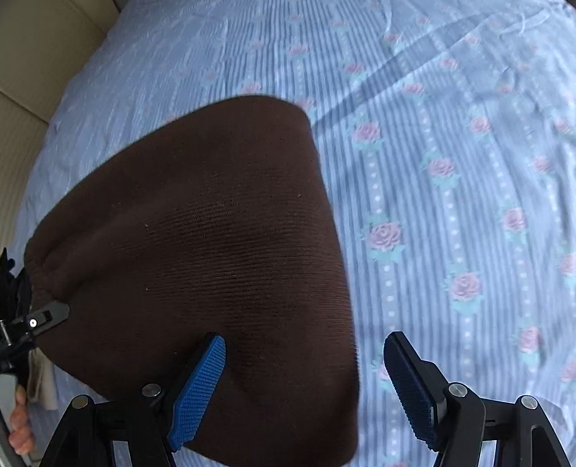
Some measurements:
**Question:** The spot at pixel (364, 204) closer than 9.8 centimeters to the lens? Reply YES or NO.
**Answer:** NO.

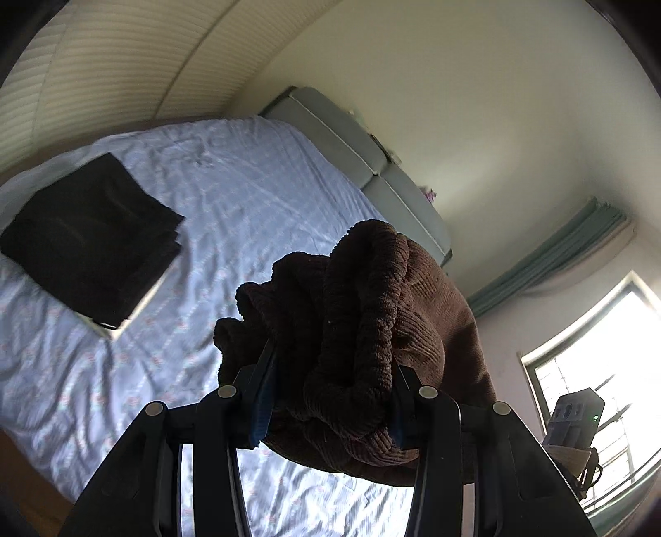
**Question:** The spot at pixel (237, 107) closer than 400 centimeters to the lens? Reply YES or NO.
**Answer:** YES.

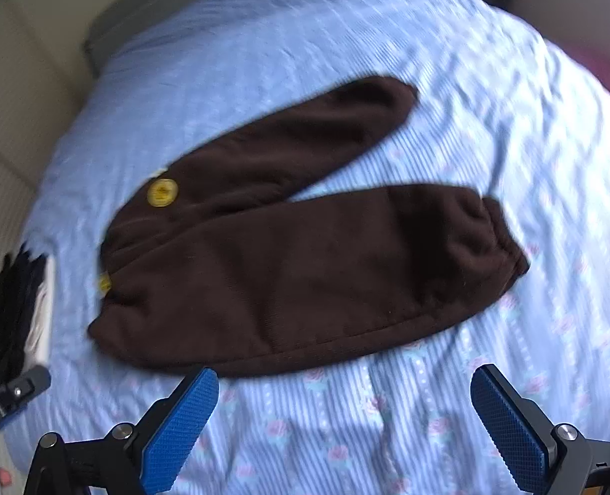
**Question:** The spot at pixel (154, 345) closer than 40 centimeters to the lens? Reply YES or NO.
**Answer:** YES.

